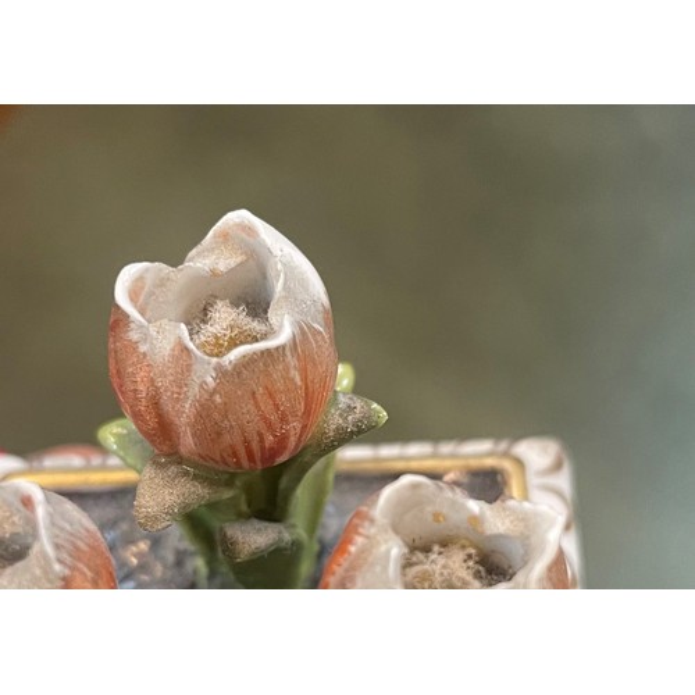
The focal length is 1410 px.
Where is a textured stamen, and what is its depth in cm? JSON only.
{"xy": [451, 567], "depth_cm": 13.7}
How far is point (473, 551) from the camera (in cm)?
13.8
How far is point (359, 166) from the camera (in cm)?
17.4
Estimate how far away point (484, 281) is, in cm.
17.3
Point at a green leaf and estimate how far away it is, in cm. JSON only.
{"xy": [125, 442], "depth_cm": 13.7}
